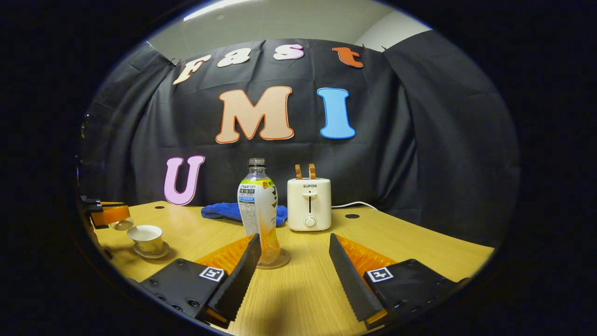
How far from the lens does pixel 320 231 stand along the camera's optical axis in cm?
44.4

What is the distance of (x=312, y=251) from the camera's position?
31.3 cm

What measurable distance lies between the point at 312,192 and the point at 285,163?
324mm

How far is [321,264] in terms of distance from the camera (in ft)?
0.831

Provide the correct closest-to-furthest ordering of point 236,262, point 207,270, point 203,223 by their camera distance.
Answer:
point 207,270 → point 236,262 → point 203,223

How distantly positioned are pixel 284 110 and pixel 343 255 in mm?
727

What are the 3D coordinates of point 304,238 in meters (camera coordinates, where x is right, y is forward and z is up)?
(0.018, 0.397, -0.221)

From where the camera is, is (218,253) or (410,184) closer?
(218,253)

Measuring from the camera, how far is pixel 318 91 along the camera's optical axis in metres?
0.689

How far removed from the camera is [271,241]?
0.788ft

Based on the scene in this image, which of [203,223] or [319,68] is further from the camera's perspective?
[319,68]

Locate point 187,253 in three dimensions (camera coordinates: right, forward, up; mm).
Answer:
(-255, 219, -211)

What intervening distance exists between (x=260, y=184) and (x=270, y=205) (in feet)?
0.140

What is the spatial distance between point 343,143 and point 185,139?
2.980 feet

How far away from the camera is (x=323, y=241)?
1.229 feet

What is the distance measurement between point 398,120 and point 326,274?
0.931 m

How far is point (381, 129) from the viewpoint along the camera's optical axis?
701 mm

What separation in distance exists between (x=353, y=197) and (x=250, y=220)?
0.616 meters

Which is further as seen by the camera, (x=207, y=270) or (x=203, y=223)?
(x=203, y=223)

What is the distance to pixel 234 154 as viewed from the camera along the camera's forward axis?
2.322 feet

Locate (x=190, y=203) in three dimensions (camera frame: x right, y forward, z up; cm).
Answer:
(-61.5, 67.2, -20.6)

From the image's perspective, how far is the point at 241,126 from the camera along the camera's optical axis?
0.674 meters

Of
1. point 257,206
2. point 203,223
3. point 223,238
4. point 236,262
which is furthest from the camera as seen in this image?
point 203,223
